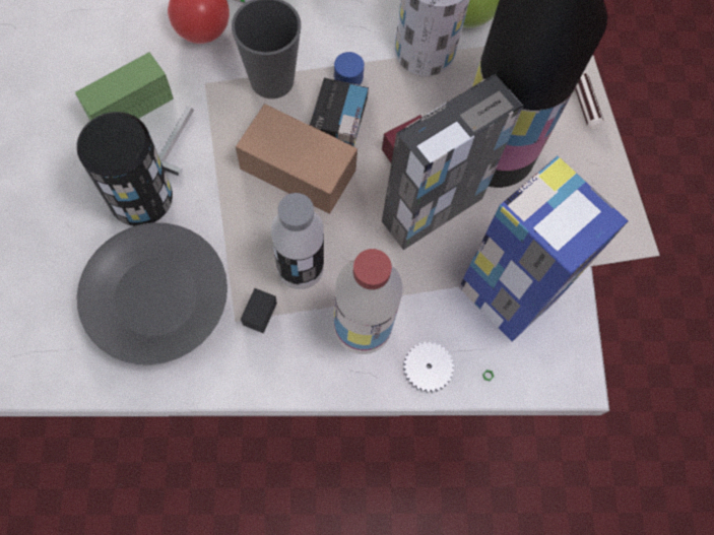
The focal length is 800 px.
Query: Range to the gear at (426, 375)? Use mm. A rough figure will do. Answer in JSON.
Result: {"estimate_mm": 762}
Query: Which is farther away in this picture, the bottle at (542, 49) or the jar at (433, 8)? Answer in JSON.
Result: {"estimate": "jar"}
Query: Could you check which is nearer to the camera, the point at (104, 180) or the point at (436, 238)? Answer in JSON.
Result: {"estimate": "point at (104, 180)"}
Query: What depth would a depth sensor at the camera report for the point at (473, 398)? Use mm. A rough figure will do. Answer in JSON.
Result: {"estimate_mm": 767}
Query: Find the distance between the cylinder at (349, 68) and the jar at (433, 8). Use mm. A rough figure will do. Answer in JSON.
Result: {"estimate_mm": 124}
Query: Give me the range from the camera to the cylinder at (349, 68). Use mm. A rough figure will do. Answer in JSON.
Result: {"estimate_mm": 858}
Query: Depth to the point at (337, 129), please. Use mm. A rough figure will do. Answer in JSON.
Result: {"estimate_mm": 834}
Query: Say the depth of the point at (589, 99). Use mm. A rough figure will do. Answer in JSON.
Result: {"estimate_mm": 864}
